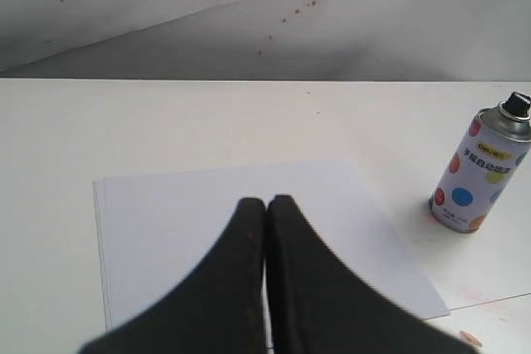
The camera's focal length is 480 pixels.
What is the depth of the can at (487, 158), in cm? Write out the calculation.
True size ≈ 16.3 cm
Opposite edges: (450, 227), (522, 95)
Apparent size = √((522 − 450)² + (227 − 95)²) = 150 px
Depth = focal length × true size / apparent size = 480 × 16.3 / 150 = 52.2 cm
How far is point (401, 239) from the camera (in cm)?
52.0
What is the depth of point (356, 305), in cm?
7.0
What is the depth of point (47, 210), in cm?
45.3
